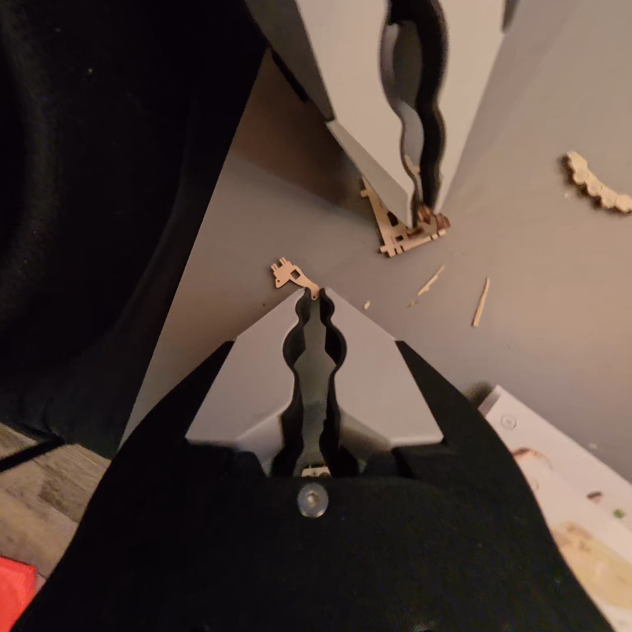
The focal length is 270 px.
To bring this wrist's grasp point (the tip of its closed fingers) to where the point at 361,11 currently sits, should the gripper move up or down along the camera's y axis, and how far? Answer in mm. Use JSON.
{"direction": "up", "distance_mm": 77}

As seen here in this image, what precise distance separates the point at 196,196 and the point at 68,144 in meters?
0.061

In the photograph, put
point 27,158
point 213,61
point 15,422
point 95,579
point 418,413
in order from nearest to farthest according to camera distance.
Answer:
point 95,579, point 418,413, point 27,158, point 213,61, point 15,422

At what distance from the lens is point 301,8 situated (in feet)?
0.256

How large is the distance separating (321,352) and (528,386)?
10.9cm

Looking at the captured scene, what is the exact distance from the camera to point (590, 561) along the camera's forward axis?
96mm

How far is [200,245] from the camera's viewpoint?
0.169 meters

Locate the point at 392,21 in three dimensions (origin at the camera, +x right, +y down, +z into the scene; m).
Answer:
(0.031, -0.119, 0.108)

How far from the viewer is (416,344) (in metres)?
0.147

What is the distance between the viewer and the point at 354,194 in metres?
0.152

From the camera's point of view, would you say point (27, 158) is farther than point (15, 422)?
No

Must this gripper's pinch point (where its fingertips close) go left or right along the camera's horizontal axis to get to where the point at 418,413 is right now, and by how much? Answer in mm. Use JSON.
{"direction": "right", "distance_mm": 27}

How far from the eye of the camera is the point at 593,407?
0.431 feet

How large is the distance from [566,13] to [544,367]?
0.176m

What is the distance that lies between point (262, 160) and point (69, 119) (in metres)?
0.089

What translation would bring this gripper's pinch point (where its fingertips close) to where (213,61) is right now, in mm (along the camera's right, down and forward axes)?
(-64, -142, 11)

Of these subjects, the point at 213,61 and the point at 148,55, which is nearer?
the point at 148,55

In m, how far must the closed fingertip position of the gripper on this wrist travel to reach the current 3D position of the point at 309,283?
0.007

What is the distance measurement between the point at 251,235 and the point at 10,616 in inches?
72.80

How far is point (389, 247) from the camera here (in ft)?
0.479

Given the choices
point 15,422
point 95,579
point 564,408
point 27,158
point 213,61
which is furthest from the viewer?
point 15,422

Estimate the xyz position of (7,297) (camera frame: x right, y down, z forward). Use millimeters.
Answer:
(-151, -9, 130)

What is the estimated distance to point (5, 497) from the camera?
42.33 inches

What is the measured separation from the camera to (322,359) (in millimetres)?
156

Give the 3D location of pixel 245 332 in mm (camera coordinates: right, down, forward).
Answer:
(-26, 6, 98)

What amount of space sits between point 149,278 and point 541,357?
234mm

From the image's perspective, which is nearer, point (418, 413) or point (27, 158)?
point (418, 413)
